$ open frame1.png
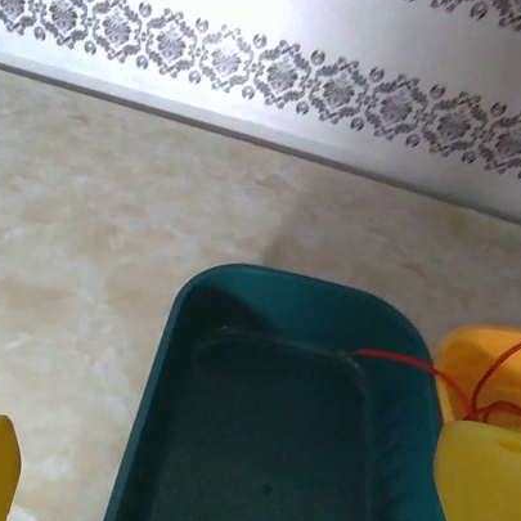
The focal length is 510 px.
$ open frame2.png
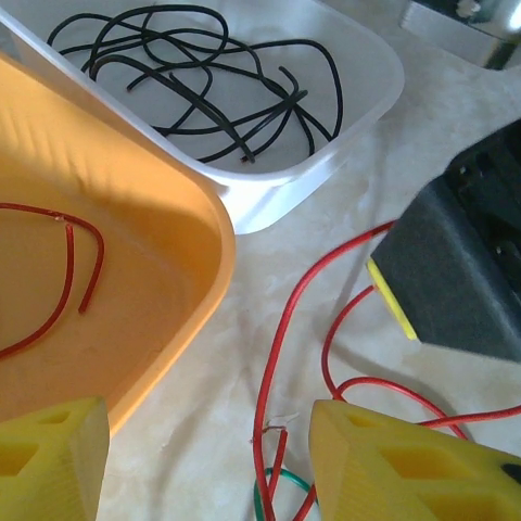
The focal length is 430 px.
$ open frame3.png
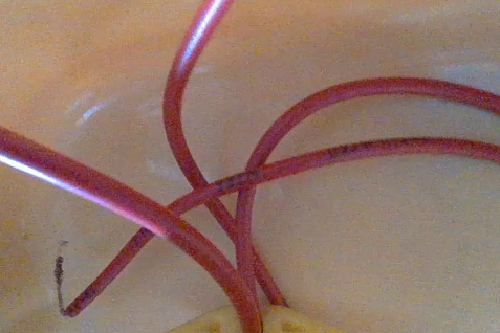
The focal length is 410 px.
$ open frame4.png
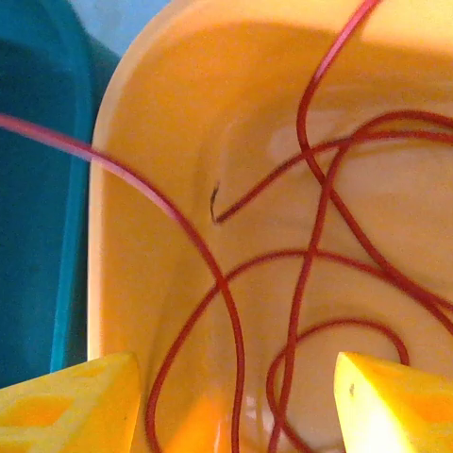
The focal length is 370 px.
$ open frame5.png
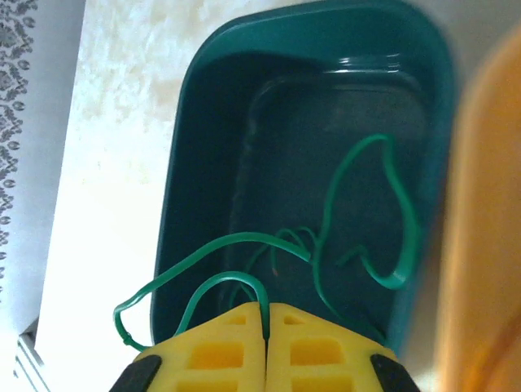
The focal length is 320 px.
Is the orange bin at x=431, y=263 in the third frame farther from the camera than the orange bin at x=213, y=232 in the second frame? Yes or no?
no
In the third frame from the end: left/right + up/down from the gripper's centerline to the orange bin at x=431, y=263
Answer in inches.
right 1.5, up 0.7
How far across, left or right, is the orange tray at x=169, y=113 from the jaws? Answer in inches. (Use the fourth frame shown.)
left 0.8
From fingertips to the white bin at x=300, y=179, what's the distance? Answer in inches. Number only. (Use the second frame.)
5.5
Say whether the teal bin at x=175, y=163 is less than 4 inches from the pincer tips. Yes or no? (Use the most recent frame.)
no
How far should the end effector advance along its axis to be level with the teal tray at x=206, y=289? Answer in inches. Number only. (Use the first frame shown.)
8.7
